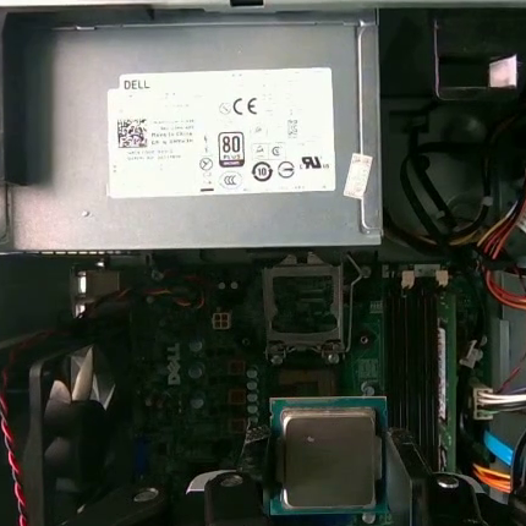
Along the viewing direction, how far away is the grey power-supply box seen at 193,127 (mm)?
167 millimetres
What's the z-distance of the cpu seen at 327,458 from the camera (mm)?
151 millimetres
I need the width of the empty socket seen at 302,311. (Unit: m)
0.050 metres
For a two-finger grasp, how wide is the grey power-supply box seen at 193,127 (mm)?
80 millimetres
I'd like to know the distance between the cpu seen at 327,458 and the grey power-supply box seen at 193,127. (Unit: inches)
4.6 inches
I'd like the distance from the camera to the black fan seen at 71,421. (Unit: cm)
20.0 centimetres
